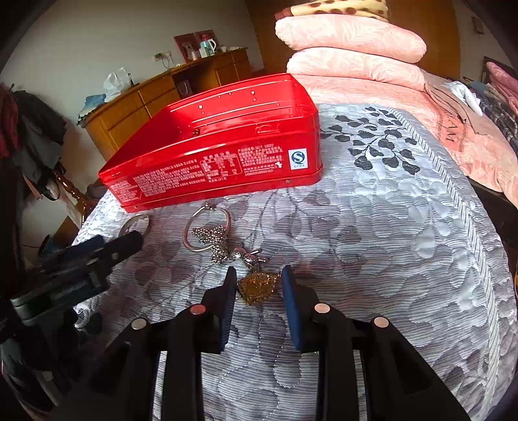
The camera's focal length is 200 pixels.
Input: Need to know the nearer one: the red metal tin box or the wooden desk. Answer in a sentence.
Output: The red metal tin box is the nearer one.
